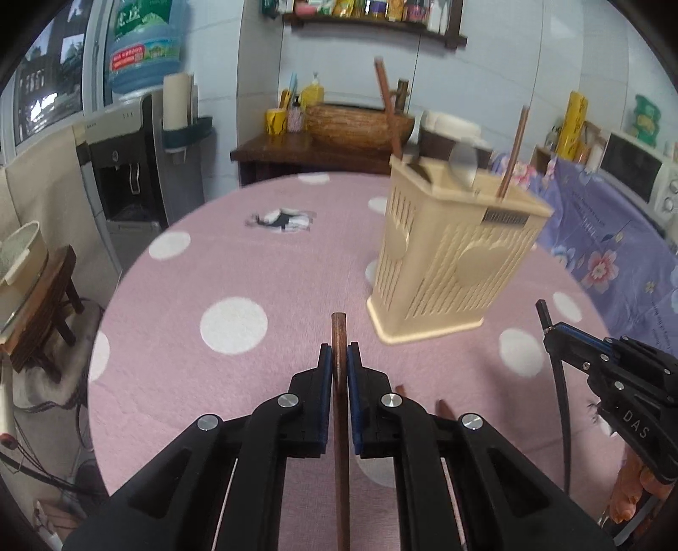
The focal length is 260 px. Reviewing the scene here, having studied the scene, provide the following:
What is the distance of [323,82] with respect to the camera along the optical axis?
87.1 cm

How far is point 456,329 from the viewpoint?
25.4cm

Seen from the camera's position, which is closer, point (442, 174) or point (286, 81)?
point (442, 174)

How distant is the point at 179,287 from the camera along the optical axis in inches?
10.32

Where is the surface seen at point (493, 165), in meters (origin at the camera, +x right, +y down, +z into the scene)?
(0.513, -0.397, 0.693)

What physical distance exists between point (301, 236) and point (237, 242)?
89 millimetres

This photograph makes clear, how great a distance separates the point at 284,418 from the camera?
6.9 centimetres

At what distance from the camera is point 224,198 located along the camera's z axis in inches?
17.00

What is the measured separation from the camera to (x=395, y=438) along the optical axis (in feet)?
0.21

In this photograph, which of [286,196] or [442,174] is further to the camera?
[286,196]

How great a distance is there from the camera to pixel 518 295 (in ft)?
1.03

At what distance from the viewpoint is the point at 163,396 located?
17.0 centimetres

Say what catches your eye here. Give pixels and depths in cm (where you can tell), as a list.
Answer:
- floral purple cloth (615, 237)
- water dispenser (127, 169)
- brown wooden chopstick (339, 335)
- stool (42, 305)
- cream heart-pattern utensil basket (449, 263): 17.7 cm

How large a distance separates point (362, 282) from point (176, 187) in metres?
0.75

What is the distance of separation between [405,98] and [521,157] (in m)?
0.66

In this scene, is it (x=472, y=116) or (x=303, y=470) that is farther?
(x=472, y=116)

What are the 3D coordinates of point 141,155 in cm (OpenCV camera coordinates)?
(-55.1, -35.9, 49.6)

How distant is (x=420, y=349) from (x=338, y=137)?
0.69 metres
